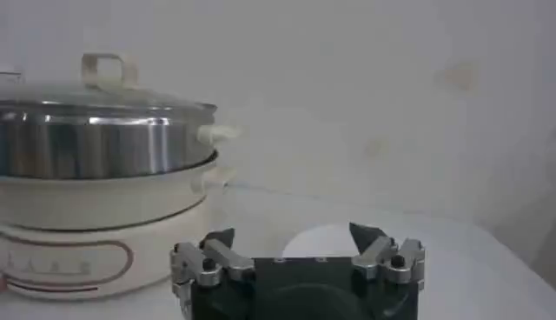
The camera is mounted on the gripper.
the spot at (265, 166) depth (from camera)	71.7 cm
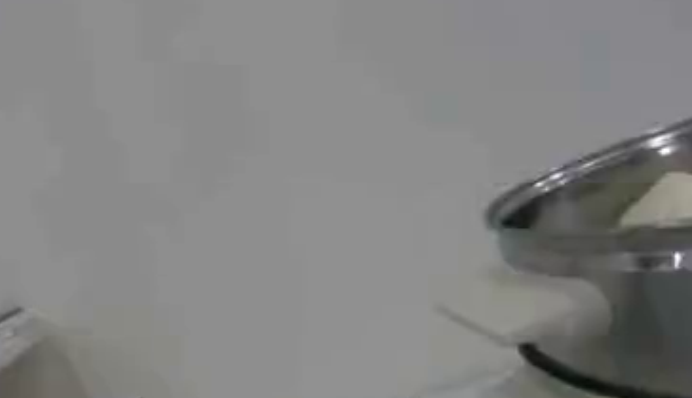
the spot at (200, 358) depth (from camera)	67.1 cm
